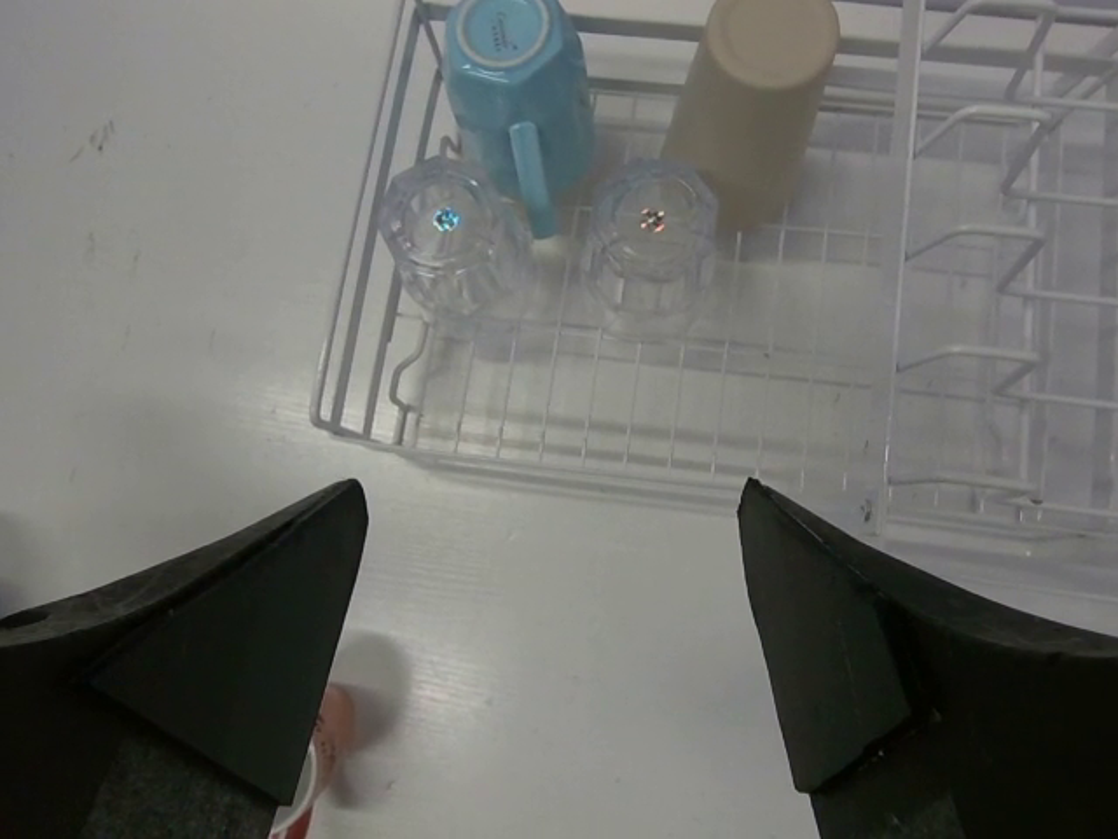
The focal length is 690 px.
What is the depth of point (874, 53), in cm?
40.8
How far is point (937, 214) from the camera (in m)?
0.473
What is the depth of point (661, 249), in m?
0.345
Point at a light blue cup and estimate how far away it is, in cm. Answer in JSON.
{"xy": [517, 88], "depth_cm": 34.2}
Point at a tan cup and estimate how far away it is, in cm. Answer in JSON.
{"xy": [746, 109], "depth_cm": 32.6}
